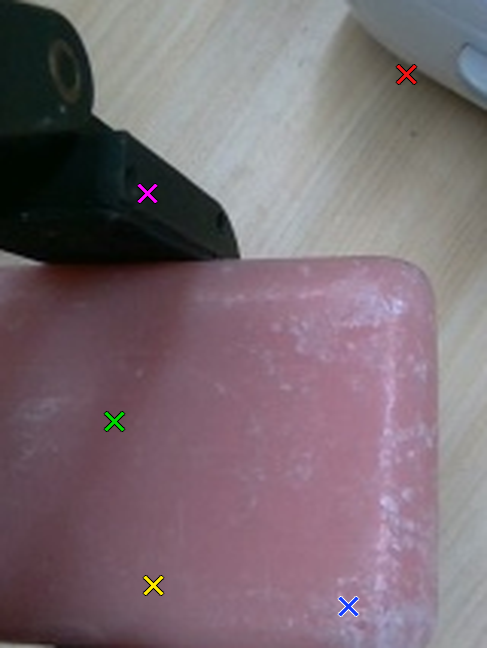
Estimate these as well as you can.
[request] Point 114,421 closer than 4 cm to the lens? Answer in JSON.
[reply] {"result": false}
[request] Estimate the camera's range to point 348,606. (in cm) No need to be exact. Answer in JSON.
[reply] {"result_cm": 7}
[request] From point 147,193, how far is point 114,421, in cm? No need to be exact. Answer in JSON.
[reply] {"result_cm": 3}
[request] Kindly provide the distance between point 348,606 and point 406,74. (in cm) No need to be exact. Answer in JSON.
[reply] {"result_cm": 17}
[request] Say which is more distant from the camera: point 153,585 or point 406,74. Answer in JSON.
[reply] {"result": "point 406,74"}
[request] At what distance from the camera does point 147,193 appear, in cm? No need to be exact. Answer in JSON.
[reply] {"result_cm": 8}
